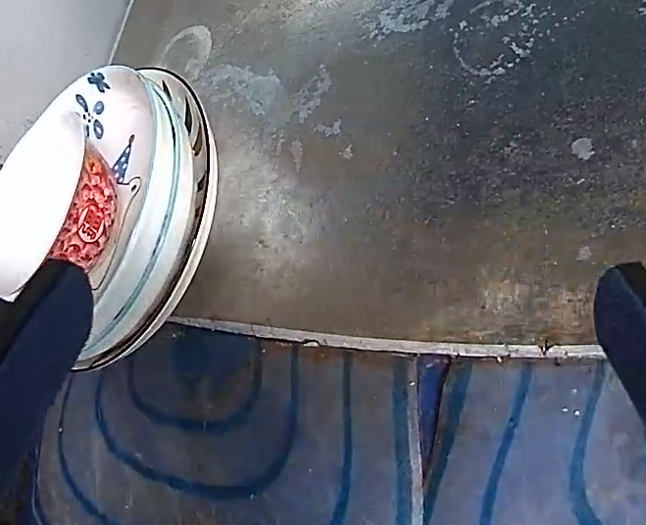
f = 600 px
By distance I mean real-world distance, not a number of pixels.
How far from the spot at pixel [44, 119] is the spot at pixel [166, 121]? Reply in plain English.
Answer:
Between the spot at pixel [166, 121] and the spot at pixel [44, 119], the distance is 13.9 cm.
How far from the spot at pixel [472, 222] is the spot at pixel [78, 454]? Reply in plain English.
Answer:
Between the spot at pixel [78, 454] and the spot at pixel [472, 222], the distance is 28.6 cm.
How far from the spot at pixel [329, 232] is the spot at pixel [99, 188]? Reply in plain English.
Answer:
Between the spot at pixel [99, 188] and the spot at pixel [329, 232], the distance is 12.0 cm.
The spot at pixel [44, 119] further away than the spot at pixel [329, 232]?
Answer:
yep
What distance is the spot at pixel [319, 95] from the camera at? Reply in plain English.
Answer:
In this image, the depth of the spot at pixel [319, 95] is roughly 32.2 cm.
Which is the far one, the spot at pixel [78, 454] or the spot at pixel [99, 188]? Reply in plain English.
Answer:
Out of the spot at pixel [78, 454] and the spot at pixel [99, 188], the one further from the camera is the spot at pixel [78, 454].
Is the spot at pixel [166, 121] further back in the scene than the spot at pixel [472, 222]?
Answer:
yep
